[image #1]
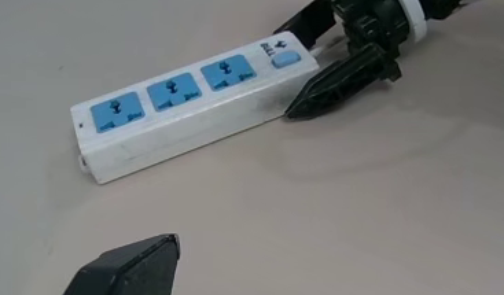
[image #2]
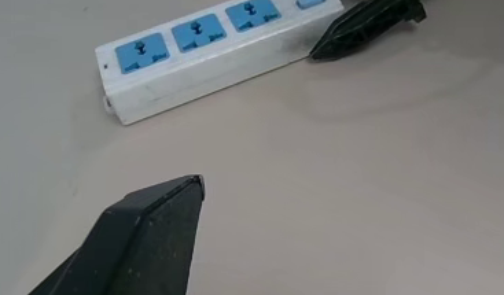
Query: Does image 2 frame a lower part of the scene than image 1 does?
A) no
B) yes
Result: B)
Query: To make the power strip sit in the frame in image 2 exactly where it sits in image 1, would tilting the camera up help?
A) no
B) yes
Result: B)
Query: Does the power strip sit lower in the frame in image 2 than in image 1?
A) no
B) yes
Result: A)
